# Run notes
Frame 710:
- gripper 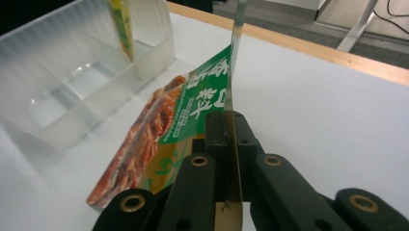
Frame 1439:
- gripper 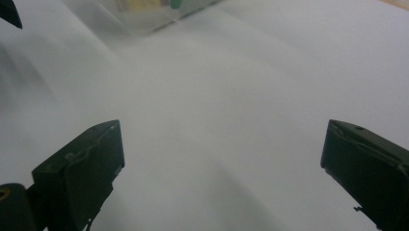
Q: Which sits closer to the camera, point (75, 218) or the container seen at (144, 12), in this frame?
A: Point (75, 218).
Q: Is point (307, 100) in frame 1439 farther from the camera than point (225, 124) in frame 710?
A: Yes.
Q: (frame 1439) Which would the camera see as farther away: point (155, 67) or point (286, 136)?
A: Point (155, 67).
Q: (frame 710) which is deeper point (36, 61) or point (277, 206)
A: Point (36, 61).
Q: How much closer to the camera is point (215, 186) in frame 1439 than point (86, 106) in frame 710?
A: 8.5 centimetres.
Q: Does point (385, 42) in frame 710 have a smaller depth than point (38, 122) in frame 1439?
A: No.
